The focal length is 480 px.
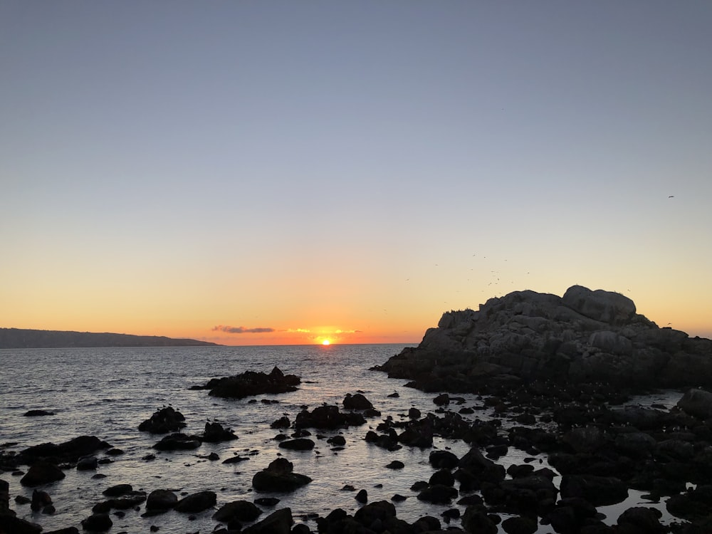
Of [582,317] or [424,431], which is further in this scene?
[582,317]

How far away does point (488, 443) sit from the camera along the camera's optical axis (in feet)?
108

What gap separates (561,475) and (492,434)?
9865 mm

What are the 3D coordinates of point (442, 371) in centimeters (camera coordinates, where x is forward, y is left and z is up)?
(7519, -1354, -1633)

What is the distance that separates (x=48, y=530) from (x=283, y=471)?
10593 mm

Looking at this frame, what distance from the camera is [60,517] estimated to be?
2023cm

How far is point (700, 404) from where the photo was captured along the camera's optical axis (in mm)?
37562

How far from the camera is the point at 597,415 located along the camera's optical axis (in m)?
39.5

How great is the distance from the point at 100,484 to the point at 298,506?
11255mm

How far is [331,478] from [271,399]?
39259mm

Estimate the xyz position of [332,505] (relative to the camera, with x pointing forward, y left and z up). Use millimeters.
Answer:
(21781, 1049, -10799)

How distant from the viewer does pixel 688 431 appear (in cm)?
3231

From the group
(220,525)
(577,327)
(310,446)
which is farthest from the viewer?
(577,327)

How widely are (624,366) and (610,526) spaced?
51790 mm

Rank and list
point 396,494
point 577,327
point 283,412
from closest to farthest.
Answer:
1. point 396,494
2. point 283,412
3. point 577,327

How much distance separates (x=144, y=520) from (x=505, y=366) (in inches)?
2366

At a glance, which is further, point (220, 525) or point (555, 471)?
point (555, 471)

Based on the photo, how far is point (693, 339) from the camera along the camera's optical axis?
233ft

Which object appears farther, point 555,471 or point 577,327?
point 577,327

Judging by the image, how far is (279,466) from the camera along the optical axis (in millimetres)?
26406

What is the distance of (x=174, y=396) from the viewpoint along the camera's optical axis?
6531cm

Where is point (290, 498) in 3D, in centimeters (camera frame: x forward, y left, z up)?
(2297, 315, -1105)

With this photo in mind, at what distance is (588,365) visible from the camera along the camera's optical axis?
6378cm
